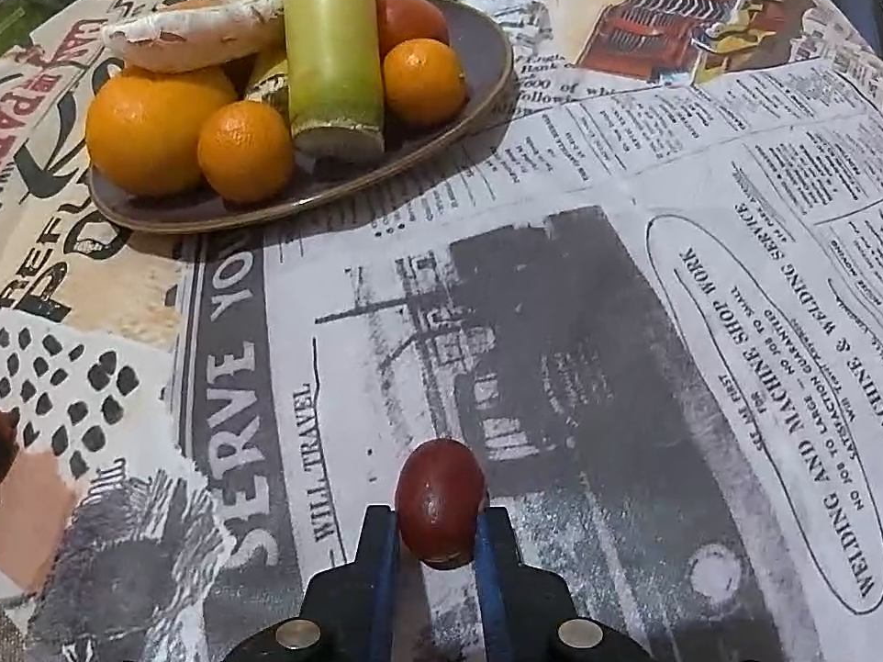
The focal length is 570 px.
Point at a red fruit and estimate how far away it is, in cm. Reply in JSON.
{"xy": [443, 487], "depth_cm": 12.0}
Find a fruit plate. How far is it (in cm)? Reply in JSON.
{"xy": [484, 51], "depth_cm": 20.9}
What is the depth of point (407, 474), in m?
0.127
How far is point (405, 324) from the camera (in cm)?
15.7
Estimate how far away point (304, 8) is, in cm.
16.2
